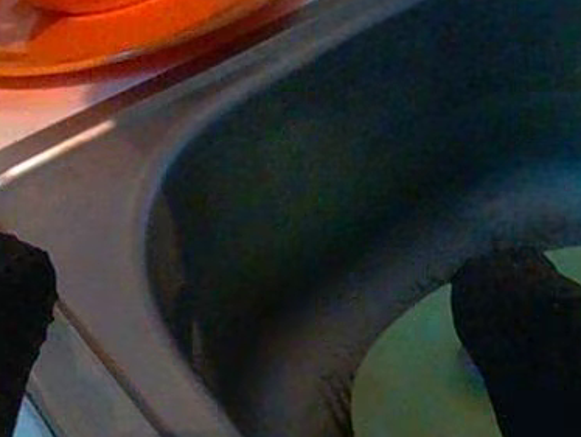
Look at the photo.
> Tell me the distance between the camera and the spot at (308, 412). No need to be exact.
315 millimeters
> Guess how far the spot at (253, 148) is from the lens. No need to be exact.
278 millimeters
> Distance of the spot at (22, 0) from the lens? No need to be exact.
357 millimeters
> Which one is less deep in the scene, the spot at (386, 33) or the spot at (504, 230)?
the spot at (386, 33)
> what is distance of the spot at (441, 0) to the camera
No need to be exact.
328 millimeters
